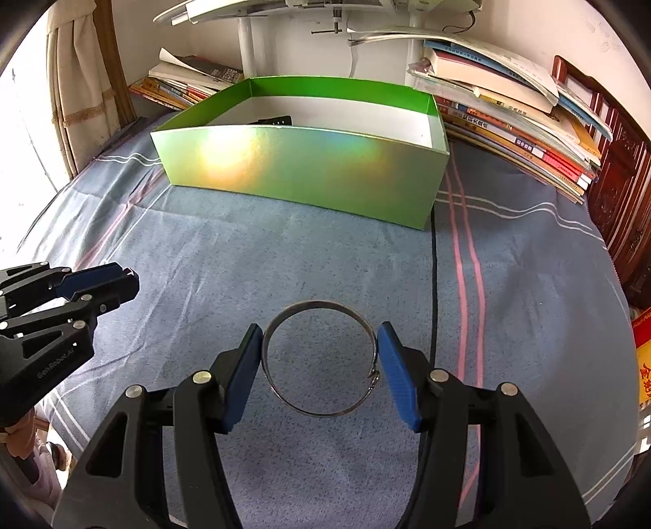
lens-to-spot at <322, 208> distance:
21.0 cm
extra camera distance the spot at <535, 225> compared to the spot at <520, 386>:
6.9 cm
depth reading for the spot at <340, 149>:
15.8 cm
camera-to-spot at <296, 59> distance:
42.6 cm
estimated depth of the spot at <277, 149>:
17.1 cm
